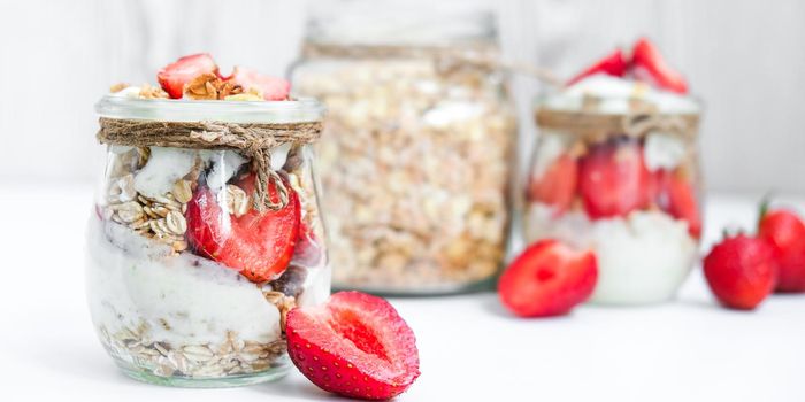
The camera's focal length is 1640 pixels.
Please report the distance between the lens and the strawberry at (245,233). Give it in m.

0.487 meters

Checking: how far is the strawberry at (245,233) from the jute string bow at (219,140)? Give it in m.

0.029 meters

Checking: how far is the clear glass jar filled with granola at (204,227) from point (130,284)? Give it in m.

0.030 meters

Which is nearer in depth, the clear glass jar filled with granola at (204,227) or point (635,139)?

the clear glass jar filled with granola at (204,227)

distance camera the jute string bow at (219,140)
Give it in m.

0.483 meters

